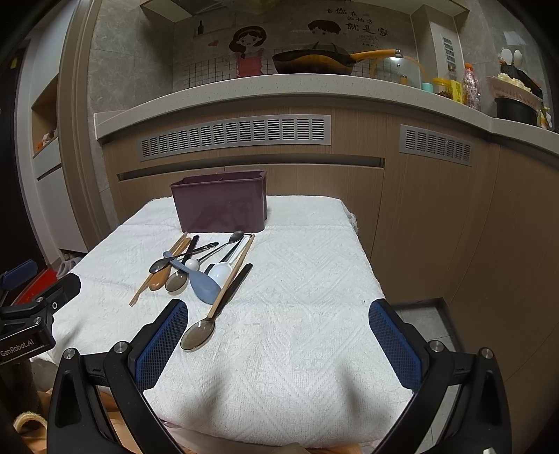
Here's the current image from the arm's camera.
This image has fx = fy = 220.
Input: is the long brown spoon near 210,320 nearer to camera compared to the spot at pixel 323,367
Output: No
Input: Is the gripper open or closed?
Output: The gripper is open.
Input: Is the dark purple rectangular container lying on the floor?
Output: No, it is not.
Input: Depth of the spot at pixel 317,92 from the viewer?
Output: 429 mm
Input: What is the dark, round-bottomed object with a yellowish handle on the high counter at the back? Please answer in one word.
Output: Pan
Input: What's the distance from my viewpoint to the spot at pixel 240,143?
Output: 538 mm
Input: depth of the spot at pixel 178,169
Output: 598 mm
